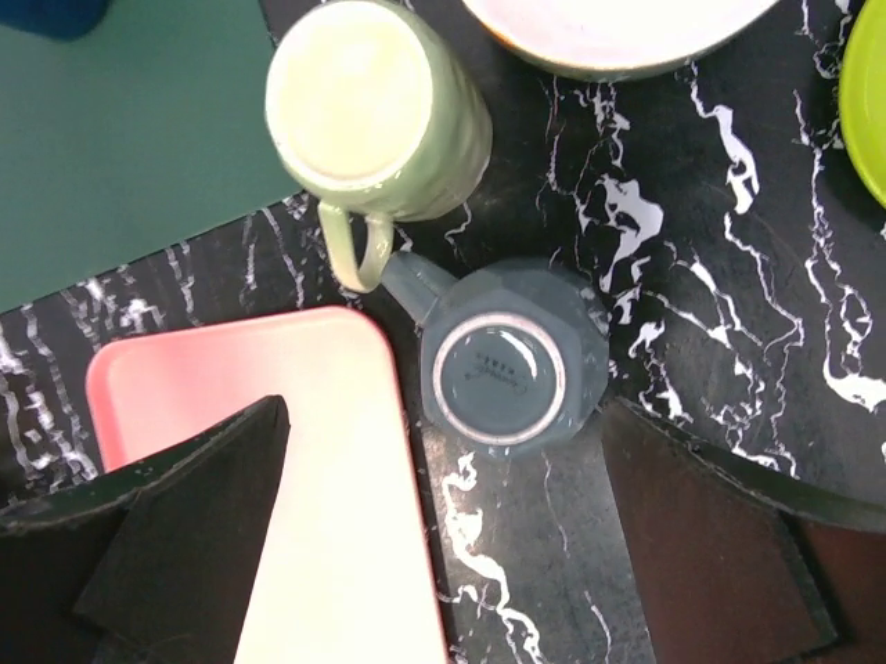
| fingertips → the handle near (362, 280) (centimeters) | 14.3 |
| gripper tip distance to the pale green mug (centimeters) | 12.1 |
| lateral correction for the lime plate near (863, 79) (centimeters; use signs: + is right) | 18.0 |
| the lime plate axial distance ahead of gripper (centimeters) | 15.0 |
